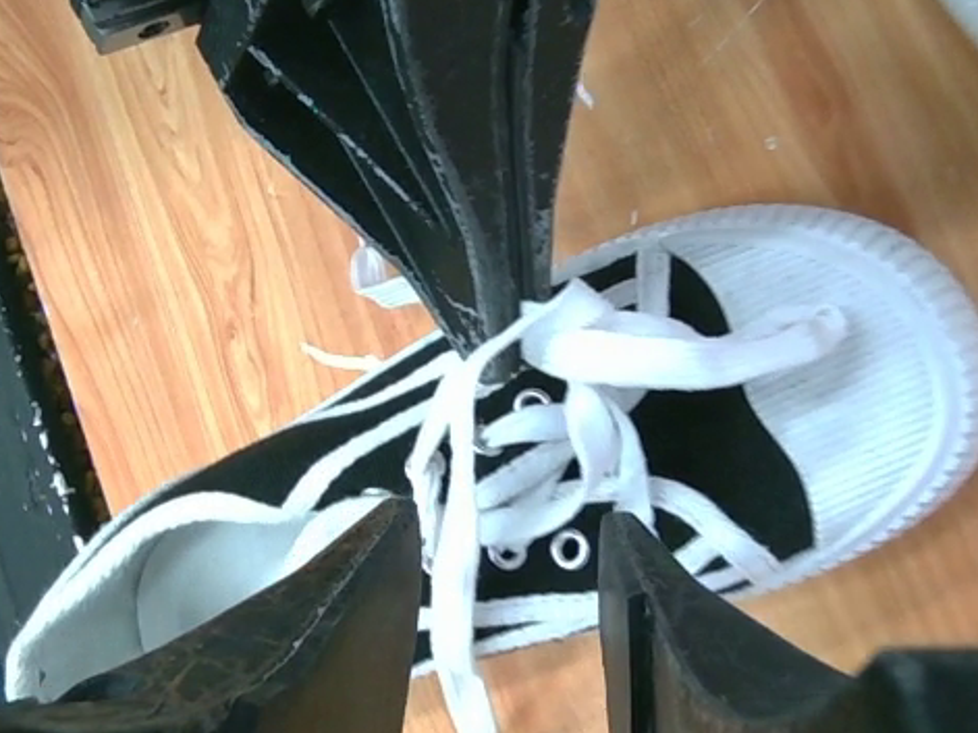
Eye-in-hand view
Question: Checking: how far is the shoe at (773, 441) from my camera right now in centimeters?
Answer: 19

Question: Does reaching the shoe at (773, 441) mean moving the hand left or right?
Answer: right

